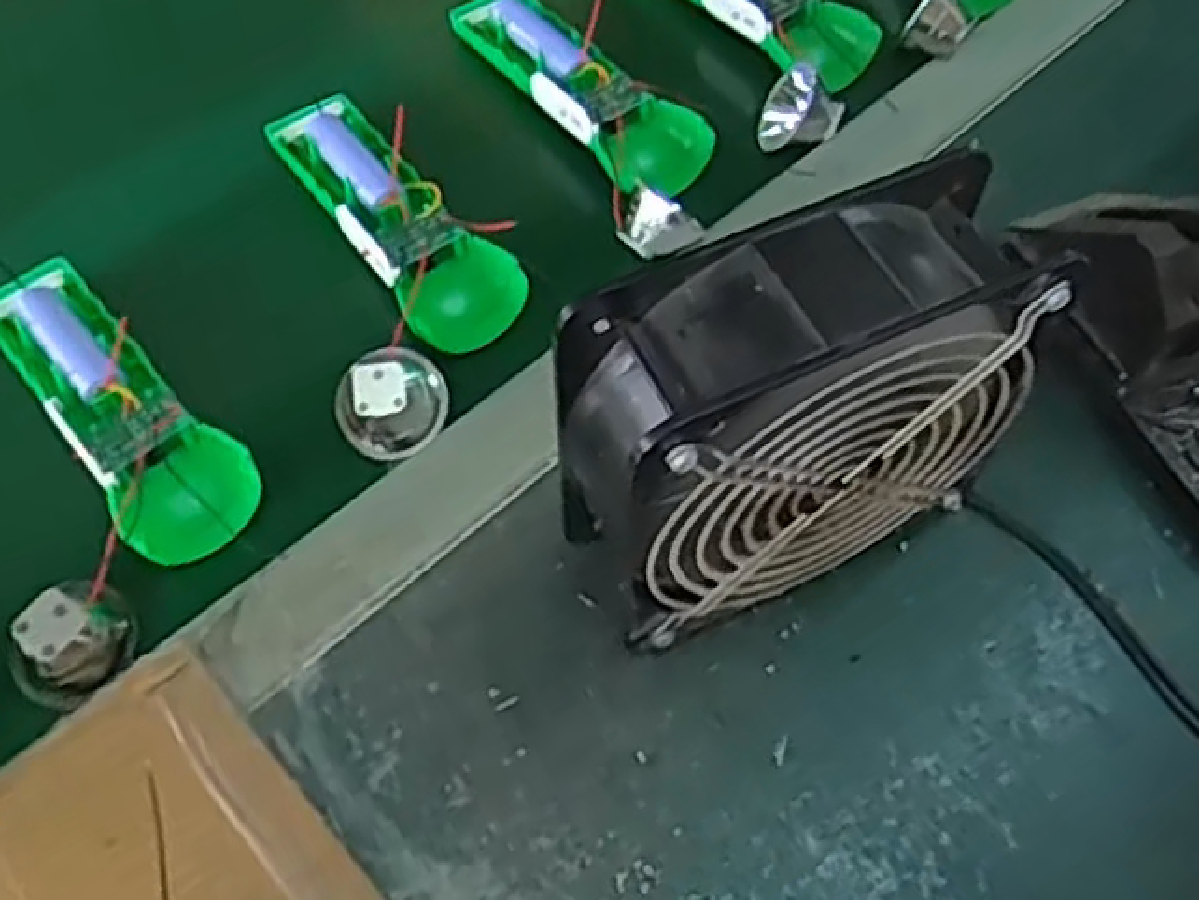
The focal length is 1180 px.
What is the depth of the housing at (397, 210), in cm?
52.7
